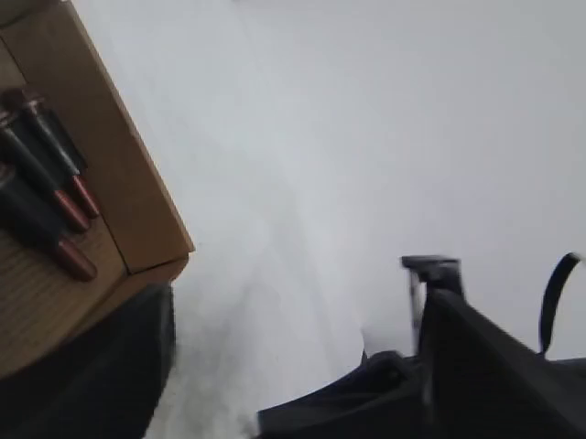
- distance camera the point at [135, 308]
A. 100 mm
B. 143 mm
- A
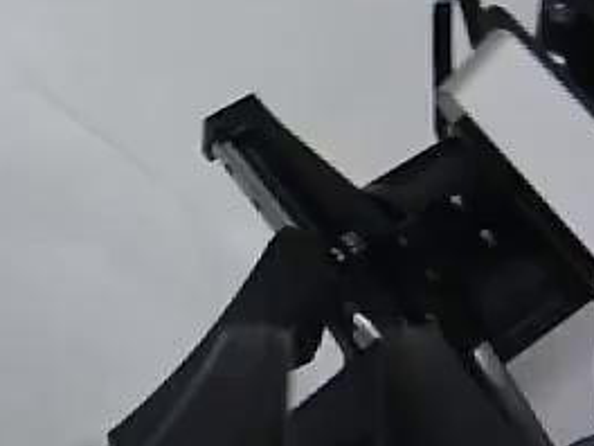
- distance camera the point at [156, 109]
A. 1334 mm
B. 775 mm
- B
